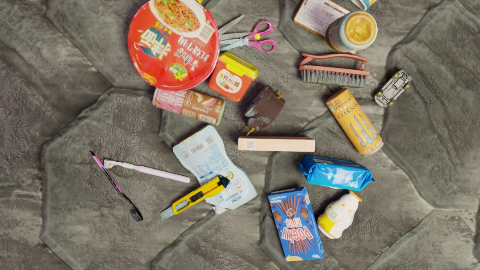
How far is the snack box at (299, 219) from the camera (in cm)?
89.5
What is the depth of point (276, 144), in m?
0.856
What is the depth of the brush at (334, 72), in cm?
87.5
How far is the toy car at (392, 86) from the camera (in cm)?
89.4
